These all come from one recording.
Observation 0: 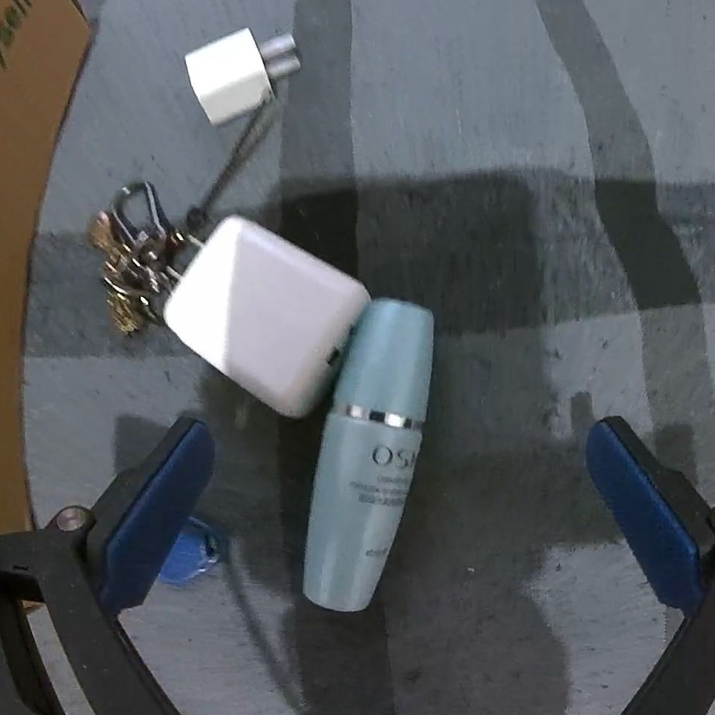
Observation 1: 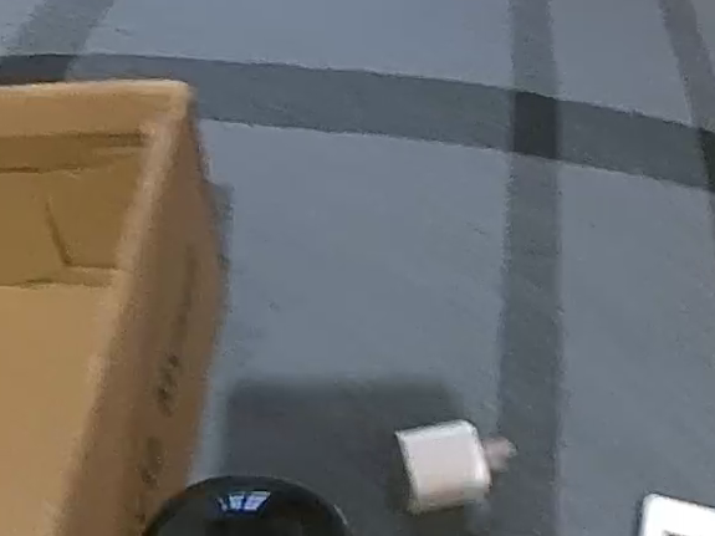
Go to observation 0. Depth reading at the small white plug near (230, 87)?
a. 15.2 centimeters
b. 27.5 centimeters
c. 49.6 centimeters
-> a
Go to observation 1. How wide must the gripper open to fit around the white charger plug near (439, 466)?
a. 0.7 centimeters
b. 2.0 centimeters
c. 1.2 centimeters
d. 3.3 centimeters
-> d
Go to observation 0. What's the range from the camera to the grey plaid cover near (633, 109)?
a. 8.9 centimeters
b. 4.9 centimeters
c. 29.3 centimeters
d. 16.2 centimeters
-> d
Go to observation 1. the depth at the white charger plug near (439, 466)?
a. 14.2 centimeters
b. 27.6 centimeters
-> b
